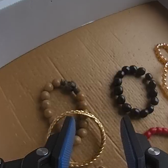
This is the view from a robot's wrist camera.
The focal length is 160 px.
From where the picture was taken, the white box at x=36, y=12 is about 16.5cm away.
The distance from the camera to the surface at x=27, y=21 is 16.8cm.
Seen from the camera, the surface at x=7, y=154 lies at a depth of 16.3cm.
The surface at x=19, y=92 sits 19.5cm from the camera.
